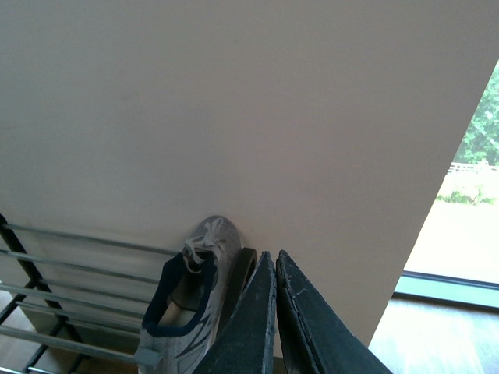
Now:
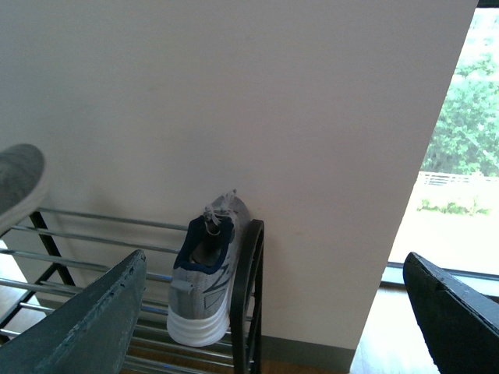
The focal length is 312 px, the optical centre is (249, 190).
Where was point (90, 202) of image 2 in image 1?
[66, 222]
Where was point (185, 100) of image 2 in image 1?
[163, 114]
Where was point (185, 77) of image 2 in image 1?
[163, 88]
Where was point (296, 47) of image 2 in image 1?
[292, 55]
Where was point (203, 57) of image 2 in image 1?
[182, 65]
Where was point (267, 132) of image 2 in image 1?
[258, 151]
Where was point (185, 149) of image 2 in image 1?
[167, 167]
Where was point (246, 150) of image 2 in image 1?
[235, 171]
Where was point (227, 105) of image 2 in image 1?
[212, 120]
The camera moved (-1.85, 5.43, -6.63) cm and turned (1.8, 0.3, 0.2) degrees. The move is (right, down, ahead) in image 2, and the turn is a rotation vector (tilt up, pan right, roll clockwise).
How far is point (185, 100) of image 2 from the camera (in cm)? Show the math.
Same point in image 1: (163, 114)
Lens distortion: small
Corrected for the turn = (163, 114) rotated by (-1.8, -0.3, -0.2) degrees = (162, 125)
Disparity in y = 125 - 100 = 25 px
Pixels from centre = 125 - 190 = -65 px
Depth = (focal length * move down - pixels from centre * move ahead) / disparity = (312 * 5.43 - (-65) * (-6.63)) / 25 = (1694.16 - 430.95) / 25 = 1263.21 / 25 = 50.5 cm
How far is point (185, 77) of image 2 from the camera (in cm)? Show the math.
Same point in image 1: (163, 88)
Lens distortion: small
Corrected for the turn = (163, 88) rotated by (-1.8, -0.3, -0.2) degrees = (162, 99)
Disparity in x = 162 - 185 = -23 px
Pixels from centre = 162 - 249 = -87 px
Depth = (focal length * move right - pixels from centre * move ahead) / disparity = (312 * (-1.85) - (-87) * (-6.63)) / (-23) = (-577.2 - 576.81) / (-23) = -1154.01 / (-23) = 50.2 cm
